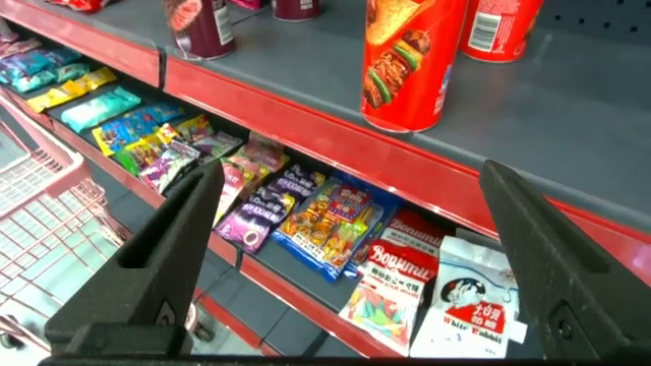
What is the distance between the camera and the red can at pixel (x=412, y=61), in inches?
8
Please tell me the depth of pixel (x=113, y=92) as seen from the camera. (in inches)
44
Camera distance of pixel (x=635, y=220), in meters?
0.20
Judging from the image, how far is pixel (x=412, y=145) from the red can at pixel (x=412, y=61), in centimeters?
6
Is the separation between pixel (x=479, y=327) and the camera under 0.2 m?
no
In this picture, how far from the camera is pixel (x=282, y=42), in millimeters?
391
